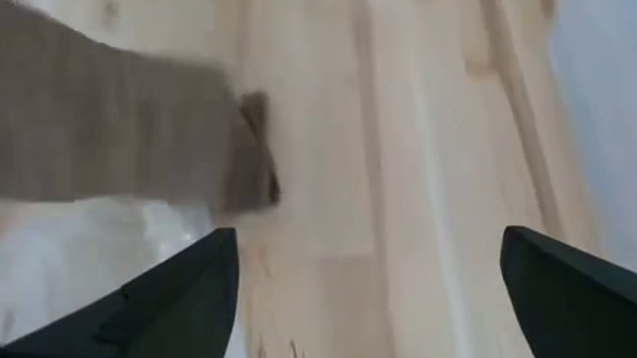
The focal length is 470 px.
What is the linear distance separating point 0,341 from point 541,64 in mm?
454

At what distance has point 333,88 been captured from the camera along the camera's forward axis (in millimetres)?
384

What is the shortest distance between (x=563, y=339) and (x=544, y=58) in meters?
0.342

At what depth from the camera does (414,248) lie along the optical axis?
0.328 metres

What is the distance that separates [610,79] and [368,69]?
188 millimetres

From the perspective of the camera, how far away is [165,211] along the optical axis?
1.186 ft

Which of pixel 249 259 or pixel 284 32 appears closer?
pixel 249 259

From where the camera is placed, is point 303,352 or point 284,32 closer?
point 303,352

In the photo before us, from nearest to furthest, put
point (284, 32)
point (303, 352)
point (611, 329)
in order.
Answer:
point (611, 329)
point (303, 352)
point (284, 32)

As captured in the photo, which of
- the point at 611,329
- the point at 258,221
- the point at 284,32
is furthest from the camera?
the point at 284,32

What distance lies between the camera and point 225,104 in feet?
1.252

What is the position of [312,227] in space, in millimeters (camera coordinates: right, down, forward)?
(-4, 35, 343)

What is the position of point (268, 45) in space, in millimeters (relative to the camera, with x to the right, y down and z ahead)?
(-43, -116, 407)

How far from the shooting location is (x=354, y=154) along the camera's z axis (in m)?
0.360

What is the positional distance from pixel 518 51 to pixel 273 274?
0.262m

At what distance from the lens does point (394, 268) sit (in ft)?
1.065

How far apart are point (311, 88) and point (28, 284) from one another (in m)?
0.261

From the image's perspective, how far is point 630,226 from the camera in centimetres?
31.4

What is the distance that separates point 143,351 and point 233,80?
356 millimetres

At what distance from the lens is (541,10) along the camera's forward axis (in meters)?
0.386

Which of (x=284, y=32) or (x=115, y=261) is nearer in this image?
(x=115, y=261)

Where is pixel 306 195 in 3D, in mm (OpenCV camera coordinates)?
(-8, 12, 352)

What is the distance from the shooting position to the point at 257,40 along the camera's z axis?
41.0 cm
